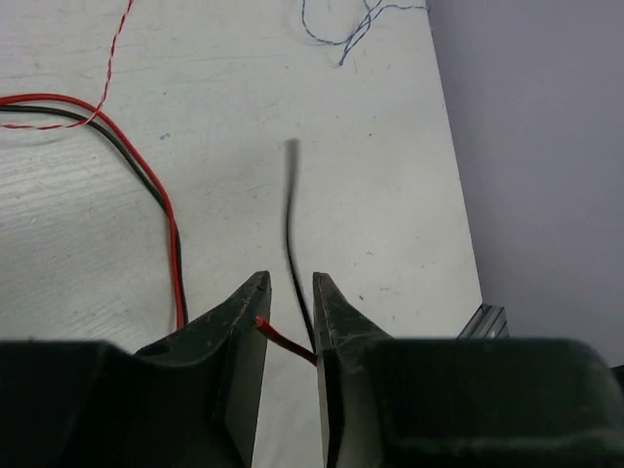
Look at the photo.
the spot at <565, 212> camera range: 20.3 inches.
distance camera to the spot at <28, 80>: 7.5 inches.
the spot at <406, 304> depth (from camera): 17.3 inches.
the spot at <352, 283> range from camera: 14.6 inches.
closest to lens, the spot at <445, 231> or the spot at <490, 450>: The spot at <490, 450>.
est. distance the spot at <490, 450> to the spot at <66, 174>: 8.9 inches.
